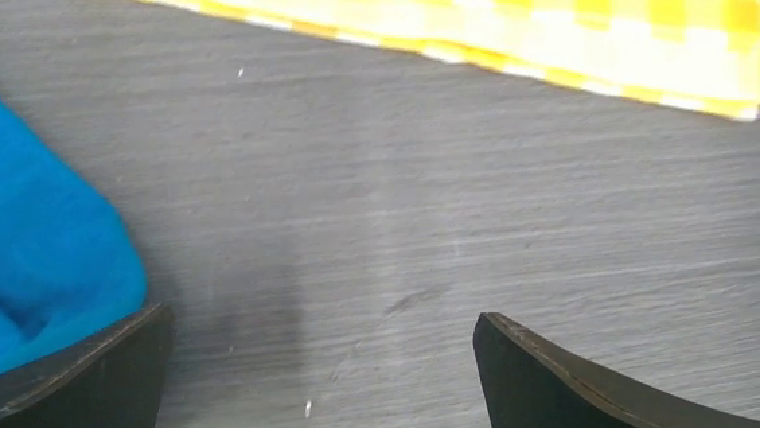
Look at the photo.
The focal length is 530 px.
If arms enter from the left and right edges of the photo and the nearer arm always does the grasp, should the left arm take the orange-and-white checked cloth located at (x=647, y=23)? no
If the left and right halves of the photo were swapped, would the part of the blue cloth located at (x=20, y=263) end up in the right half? yes
